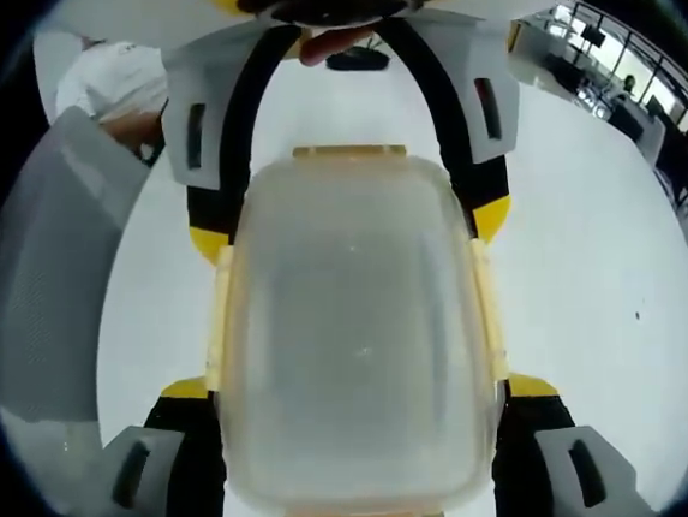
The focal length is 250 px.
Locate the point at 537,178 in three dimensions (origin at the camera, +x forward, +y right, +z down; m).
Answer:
(0.219, 0.219, -0.092)

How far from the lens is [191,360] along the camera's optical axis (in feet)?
0.505

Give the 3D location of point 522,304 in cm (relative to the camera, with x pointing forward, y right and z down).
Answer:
(16.1, 13.9, 3.7)

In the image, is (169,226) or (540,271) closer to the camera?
(540,271)

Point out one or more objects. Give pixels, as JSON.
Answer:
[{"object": "chair", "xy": [41, 274]}, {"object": "container", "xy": [353, 346]}]

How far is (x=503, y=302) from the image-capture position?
163 millimetres

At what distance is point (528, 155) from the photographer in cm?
23.6

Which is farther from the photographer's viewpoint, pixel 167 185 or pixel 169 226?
pixel 167 185

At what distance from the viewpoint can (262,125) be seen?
26.0 centimetres

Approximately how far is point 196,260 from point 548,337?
295 millimetres

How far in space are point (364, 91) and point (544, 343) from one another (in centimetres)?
34.8

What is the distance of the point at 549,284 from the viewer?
0.166m

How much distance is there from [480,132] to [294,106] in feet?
0.904

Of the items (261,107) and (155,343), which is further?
(261,107)

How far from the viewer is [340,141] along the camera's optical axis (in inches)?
9.41

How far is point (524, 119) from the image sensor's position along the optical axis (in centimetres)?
27.5

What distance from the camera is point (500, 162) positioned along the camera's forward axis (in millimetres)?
79

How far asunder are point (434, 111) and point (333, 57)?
1.200 feet
